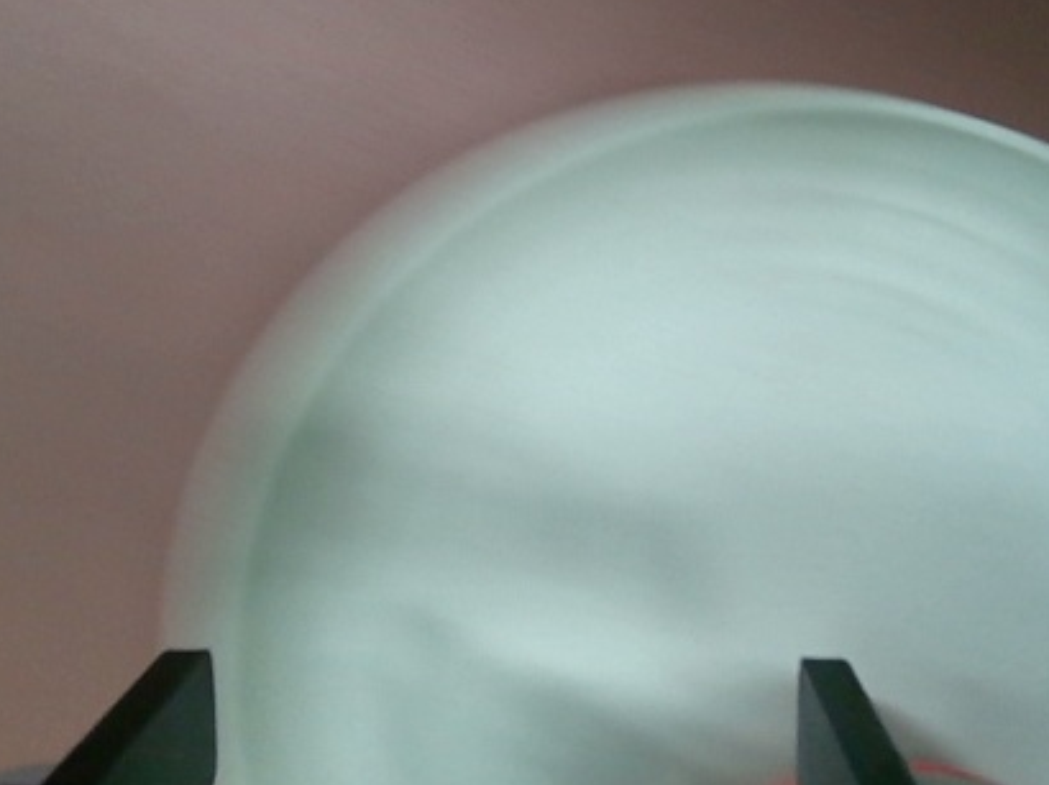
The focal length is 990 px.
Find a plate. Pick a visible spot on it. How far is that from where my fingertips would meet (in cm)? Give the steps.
Where the fingertips would meet: at (514, 678), depth: about 16.4 cm
Plate: at (707, 389), depth: about 20.7 cm
Forward = object depth - fingertip depth = 20.7 - 16.4 = 4.3 cm
Right of the fingertips: about 3.7 cm
Down from the fingertips: about -4.5 cm
Straight-line distance = sqrt(forward^2 + right^2 + down^2) = sqrt(4.3^2 + 3.7^2 + (-4.5)^2) = 7.2 cm
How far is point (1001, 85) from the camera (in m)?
0.201
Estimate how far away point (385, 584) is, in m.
0.209
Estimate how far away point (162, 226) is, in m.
0.220
